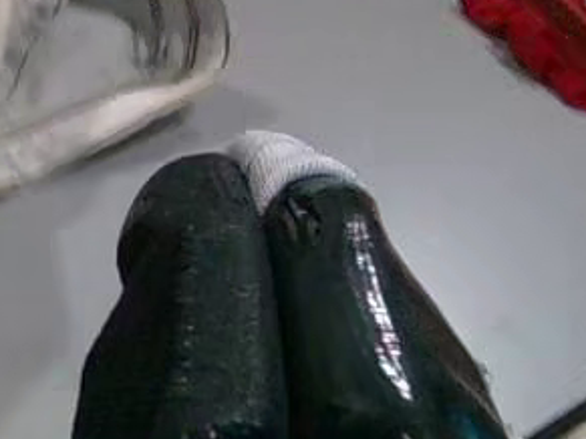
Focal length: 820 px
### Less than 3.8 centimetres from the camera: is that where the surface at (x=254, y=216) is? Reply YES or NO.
NO

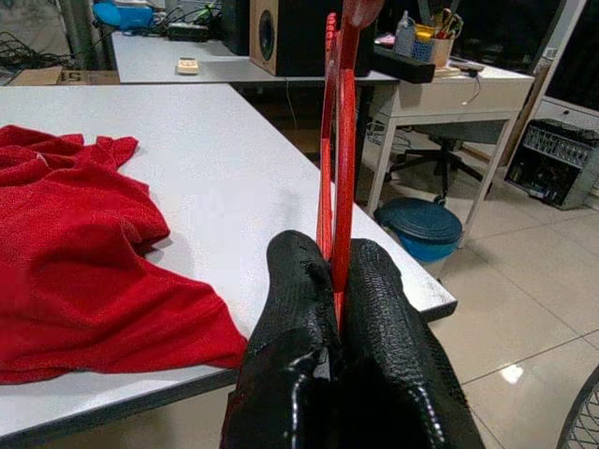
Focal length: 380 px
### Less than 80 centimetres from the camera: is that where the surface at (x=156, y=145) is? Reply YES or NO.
YES

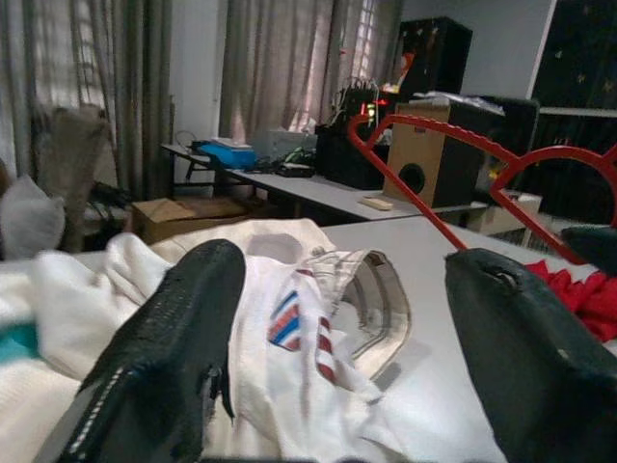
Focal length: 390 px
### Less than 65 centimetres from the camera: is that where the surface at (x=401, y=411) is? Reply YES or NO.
YES

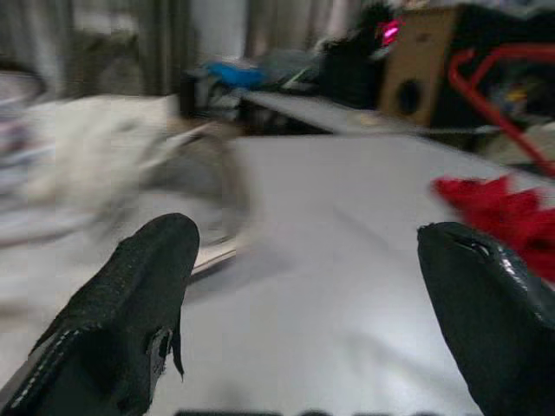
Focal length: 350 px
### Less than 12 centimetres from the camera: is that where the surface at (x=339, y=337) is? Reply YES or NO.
NO

